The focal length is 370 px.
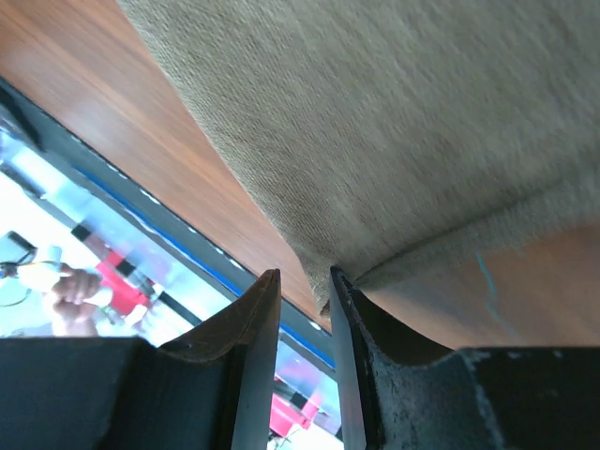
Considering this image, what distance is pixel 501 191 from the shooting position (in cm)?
7.2

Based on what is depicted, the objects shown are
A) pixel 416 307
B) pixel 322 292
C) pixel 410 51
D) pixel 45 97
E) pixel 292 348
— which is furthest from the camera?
pixel 292 348

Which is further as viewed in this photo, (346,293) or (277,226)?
(277,226)

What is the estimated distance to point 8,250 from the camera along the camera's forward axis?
78.22 inches

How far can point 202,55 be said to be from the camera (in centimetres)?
9.2

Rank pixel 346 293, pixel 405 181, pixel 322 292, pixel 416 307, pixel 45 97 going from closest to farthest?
pixel 405 181 → pixel 346 293 → pixel 416 307 → pixel 322 292 → pixel 45 97

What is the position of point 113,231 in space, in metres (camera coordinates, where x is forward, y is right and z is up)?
(0.469, -0.248, 0.000)

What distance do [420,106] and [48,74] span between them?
0.192 m

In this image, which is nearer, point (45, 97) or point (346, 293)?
point (346, 293)

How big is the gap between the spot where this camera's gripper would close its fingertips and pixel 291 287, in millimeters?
66

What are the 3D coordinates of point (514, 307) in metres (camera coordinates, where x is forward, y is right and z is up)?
(0.099, 0.056, -0.021)

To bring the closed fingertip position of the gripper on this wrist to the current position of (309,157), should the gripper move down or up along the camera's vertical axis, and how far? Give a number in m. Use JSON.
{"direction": "up", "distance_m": 0.038}

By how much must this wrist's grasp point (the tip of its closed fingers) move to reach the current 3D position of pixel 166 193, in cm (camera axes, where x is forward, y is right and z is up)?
(6.8, -8.2, 4.0)

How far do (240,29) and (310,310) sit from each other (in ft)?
0.579

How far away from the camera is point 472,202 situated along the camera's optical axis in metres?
0.079

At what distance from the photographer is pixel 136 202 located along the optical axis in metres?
0.271

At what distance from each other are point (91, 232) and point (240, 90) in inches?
28.15

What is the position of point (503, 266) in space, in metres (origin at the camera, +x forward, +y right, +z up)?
(0.088, 0.047, -0.009)

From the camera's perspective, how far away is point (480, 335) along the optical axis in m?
0.122

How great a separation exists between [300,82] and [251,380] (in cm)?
6.5

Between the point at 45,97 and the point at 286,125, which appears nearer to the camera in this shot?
the point at 286,125

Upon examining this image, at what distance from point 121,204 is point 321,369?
0.228m

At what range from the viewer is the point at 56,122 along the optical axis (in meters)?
0.238

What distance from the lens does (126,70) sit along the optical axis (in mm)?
127

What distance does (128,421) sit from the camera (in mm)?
33

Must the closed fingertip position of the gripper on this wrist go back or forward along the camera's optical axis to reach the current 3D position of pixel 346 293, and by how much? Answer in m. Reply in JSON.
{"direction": "back", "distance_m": 0.037}

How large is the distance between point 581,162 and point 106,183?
0.295m
